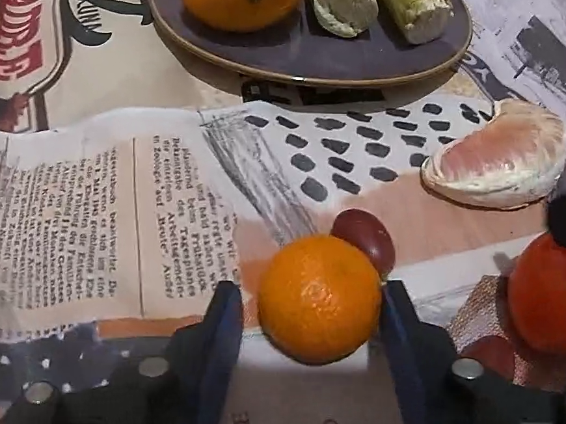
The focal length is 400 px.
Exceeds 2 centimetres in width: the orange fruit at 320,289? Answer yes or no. Yes.
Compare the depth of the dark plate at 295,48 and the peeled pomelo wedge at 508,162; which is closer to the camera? The peeled pomelo wedge.
